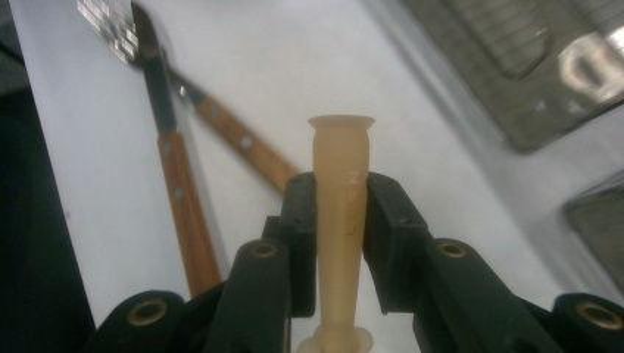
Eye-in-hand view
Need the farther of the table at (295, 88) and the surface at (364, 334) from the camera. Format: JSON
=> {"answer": "table at (295, 88)"}
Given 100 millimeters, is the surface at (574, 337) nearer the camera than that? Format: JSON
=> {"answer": true}
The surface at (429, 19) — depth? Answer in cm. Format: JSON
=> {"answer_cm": 19.5}
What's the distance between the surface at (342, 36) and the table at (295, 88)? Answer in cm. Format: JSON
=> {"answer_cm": 4.9}
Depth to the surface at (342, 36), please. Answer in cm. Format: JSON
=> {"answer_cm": 20.8}
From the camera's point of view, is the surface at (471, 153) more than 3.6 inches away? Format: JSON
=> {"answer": true}
